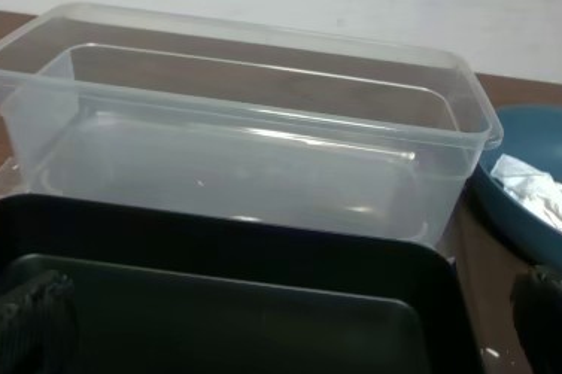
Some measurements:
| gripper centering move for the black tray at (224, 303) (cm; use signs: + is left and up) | (3.9, -14.6) |
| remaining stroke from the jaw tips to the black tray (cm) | 13.6 |
